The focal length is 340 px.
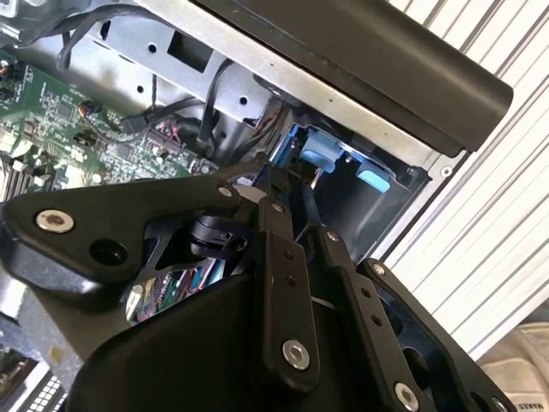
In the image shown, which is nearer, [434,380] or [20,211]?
[20,211]

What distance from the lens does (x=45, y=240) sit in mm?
62

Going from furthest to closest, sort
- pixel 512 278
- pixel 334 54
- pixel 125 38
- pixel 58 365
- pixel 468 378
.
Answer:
pixel 512 278 > pixel 125 38 > pixel 334 54 > pixel 468 378 > pixel 58 365

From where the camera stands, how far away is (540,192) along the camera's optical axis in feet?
1.071

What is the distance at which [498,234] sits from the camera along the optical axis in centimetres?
34.7

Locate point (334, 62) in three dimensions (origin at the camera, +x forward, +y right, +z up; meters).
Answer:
(0.134, 0.024, 0.057)

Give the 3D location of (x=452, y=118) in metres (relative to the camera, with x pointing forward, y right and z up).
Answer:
(0.141, 0.075, 0.036)

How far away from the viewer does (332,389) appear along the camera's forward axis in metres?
0.067

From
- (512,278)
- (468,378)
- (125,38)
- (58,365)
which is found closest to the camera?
(58,365)

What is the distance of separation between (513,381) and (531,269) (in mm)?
261

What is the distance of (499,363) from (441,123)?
1.880 ft

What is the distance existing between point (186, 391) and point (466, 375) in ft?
0.224

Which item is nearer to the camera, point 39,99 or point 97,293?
point 97,293

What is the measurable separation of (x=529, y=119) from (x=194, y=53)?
0.292m

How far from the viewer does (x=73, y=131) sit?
0.301 metres

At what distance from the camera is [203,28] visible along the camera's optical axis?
132mm

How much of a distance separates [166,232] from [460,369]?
0.275 ft

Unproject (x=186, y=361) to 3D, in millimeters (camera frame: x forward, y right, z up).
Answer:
(60, -16, -28)

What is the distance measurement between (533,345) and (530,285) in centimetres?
28.4

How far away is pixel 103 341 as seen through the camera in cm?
6.2

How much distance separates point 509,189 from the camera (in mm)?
326

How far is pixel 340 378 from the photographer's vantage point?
0.232 ft
